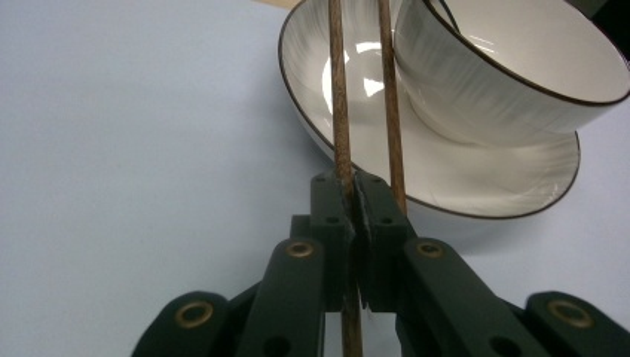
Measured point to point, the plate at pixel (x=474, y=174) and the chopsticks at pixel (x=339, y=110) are 4.0 inches apart.
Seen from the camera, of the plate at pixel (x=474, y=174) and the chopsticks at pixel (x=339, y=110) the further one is the plate.
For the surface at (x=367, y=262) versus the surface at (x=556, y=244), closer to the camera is the surface at (x=367, y=262).
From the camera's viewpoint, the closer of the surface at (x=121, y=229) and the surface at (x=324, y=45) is the surface at (x=121, y=229).
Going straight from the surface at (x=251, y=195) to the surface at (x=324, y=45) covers 4.6 inches.
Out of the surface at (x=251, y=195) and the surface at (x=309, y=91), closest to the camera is the surface at (x=251, y=195).
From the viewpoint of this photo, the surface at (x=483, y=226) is 6.9 inches away.
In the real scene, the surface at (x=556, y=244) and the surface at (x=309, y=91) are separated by 6.5 inches, point to point.
